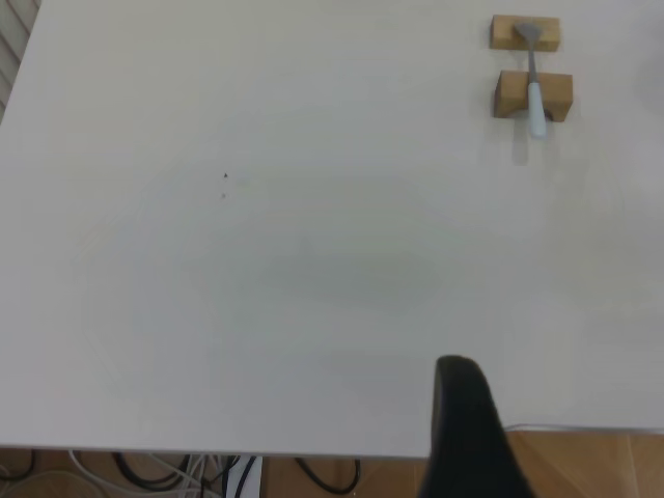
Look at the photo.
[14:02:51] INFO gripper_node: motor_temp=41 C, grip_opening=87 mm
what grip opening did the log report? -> the log reported a grip opening of 87 mm.
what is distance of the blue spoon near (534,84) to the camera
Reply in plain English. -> From where the picture was taken, the blue spoon near (534,84) is about 540 mm away.
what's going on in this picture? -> a mostly bare white table seen from above, with a utensil propped on wooden blocks near the top right, a dark gripper finger at the bottom edge and cables on the floor below.
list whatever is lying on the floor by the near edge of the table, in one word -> cables
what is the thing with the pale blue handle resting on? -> two wooden blocks
